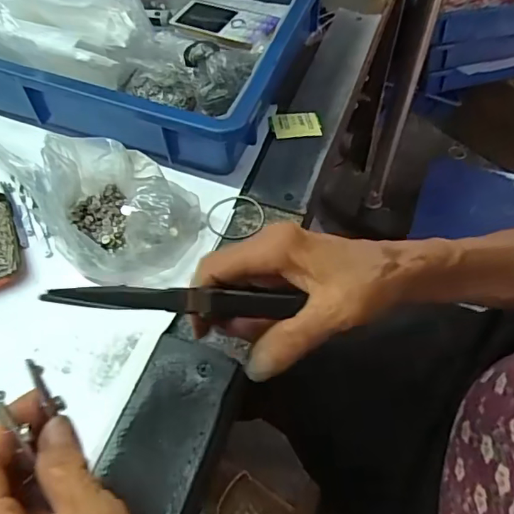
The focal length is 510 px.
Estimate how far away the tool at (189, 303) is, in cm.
22.9
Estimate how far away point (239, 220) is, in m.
0.414
